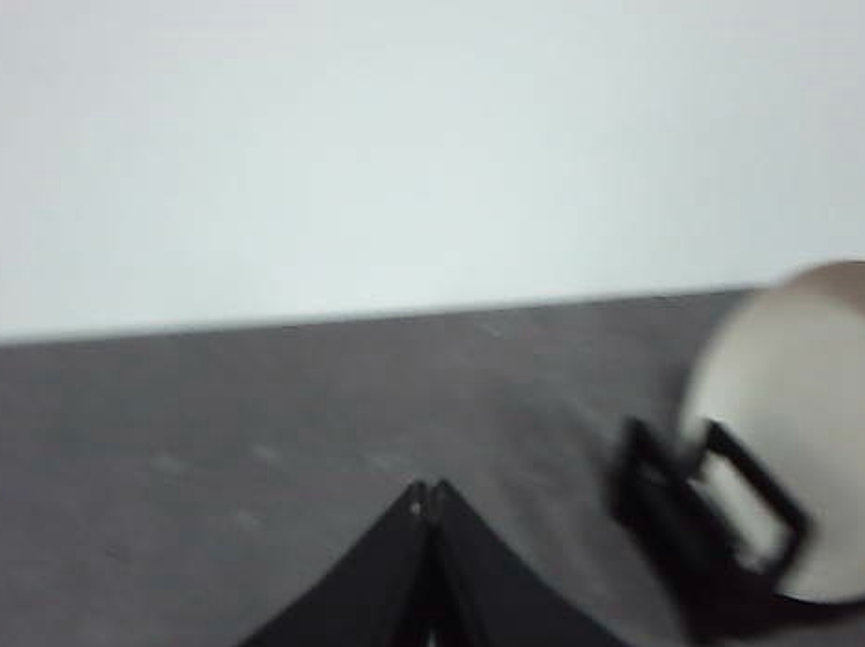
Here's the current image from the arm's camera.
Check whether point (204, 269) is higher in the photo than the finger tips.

yes

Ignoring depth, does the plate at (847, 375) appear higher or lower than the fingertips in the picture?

higher

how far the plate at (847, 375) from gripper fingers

17.6 inches

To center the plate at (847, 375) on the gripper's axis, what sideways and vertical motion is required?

right: 9.9 inches / down: 4.9 inches

